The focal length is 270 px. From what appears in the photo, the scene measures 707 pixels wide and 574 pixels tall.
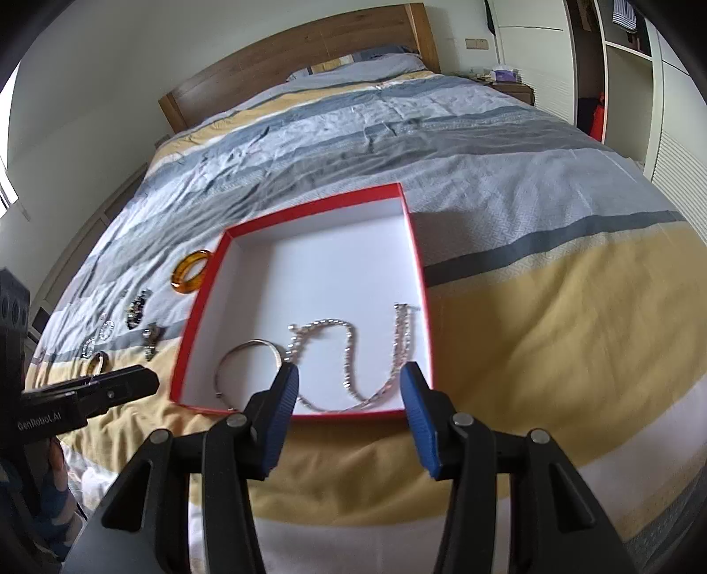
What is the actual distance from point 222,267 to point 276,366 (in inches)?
5.43

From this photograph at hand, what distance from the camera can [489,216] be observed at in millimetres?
239

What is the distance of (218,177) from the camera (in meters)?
0.587

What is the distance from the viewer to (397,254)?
244mm

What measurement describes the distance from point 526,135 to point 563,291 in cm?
36.2

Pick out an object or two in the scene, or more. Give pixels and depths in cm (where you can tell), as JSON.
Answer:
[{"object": "wooden headboard", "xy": [291, 58]}, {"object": "bed", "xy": [552, 186], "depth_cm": 23.9}]

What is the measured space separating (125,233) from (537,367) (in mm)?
995

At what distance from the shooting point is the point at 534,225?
212 millimetres

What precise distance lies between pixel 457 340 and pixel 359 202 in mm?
165

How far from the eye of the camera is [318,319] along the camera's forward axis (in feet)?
0.752

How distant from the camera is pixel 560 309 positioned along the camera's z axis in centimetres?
16.1

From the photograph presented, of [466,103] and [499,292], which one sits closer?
[499,292]

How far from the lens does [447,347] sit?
0.180m

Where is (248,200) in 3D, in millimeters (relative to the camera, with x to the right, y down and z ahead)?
(-173, -166, 423)

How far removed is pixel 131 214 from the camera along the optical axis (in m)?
0.780

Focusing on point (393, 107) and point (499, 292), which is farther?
point (393, 107)

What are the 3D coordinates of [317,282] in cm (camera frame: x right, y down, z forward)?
(-3.0, -1.4, 25.2)

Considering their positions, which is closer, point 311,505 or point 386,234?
point 311,505
